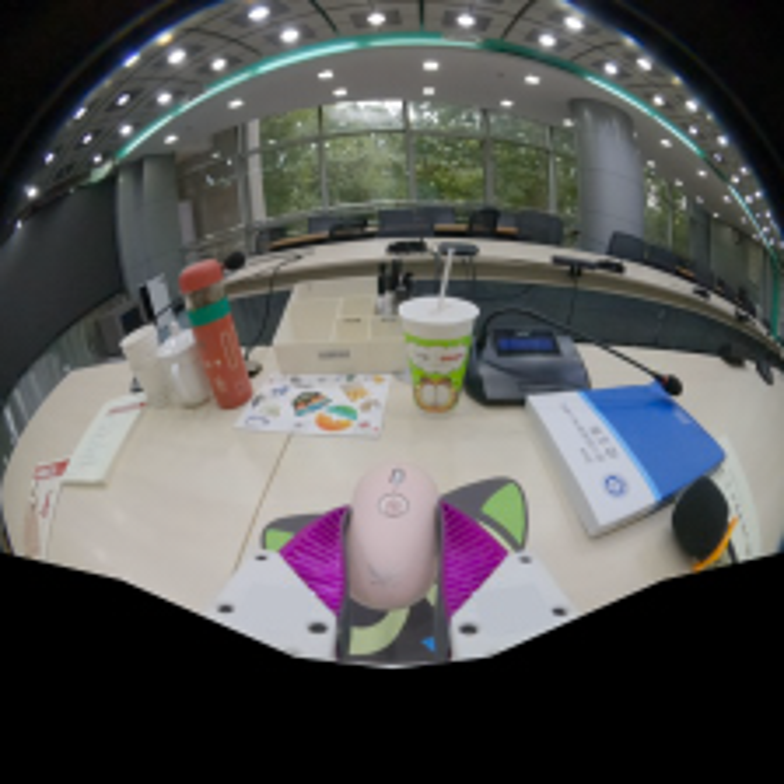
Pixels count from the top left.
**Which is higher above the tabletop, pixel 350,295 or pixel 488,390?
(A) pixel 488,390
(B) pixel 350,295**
B

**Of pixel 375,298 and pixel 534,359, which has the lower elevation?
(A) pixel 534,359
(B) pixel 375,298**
A

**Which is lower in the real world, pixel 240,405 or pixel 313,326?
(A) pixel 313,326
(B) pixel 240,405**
B

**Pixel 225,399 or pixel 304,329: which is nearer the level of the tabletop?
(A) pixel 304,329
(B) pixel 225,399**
B

